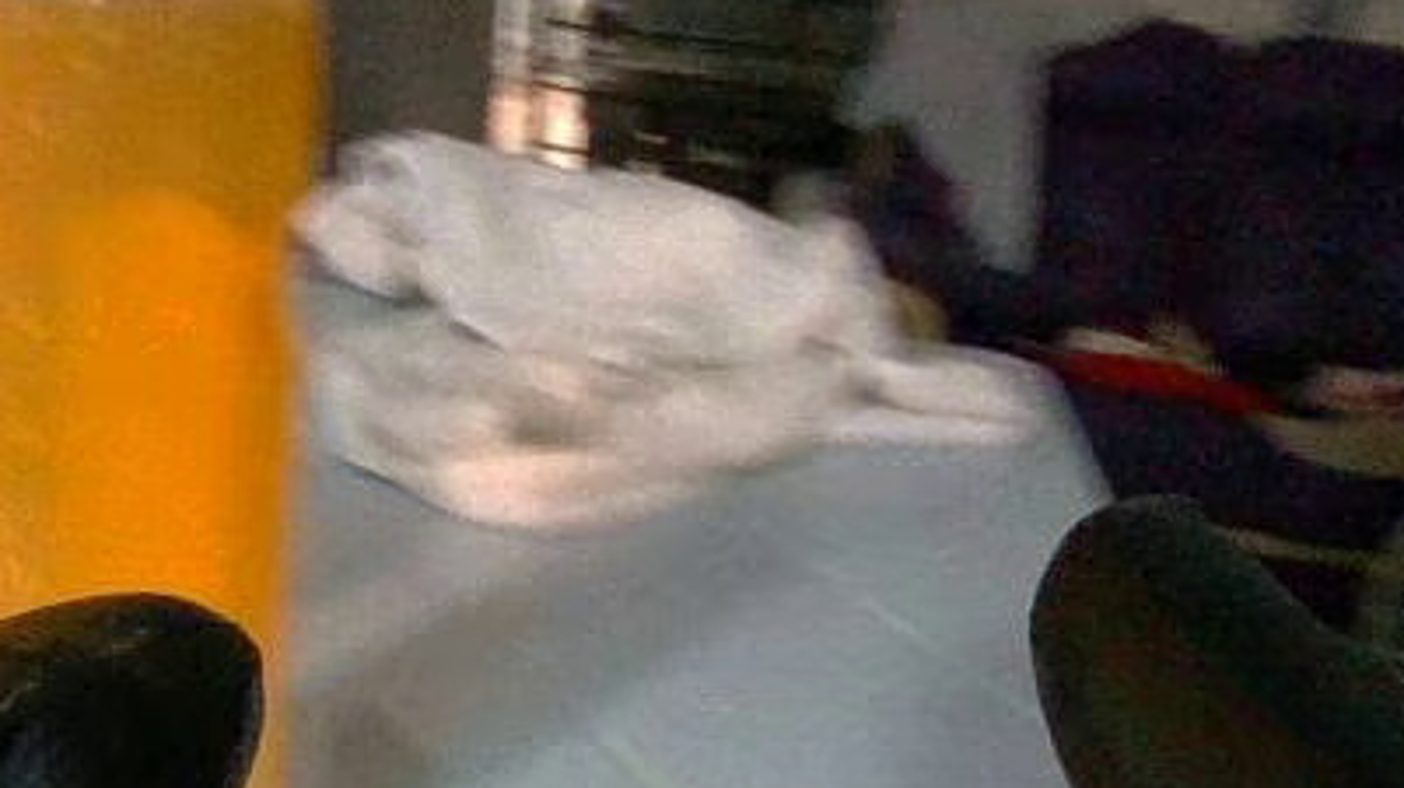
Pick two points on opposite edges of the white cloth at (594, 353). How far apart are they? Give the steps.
Physical size ~ 26.0 cm
Opposite edges: (349, 307), (1016, 434)
Apparent size = sqrt((1016 - 349)**2 + (434 - 307)**2) = 679 px
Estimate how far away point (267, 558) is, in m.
0.202
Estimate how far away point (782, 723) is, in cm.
31.1
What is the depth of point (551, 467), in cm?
39.9
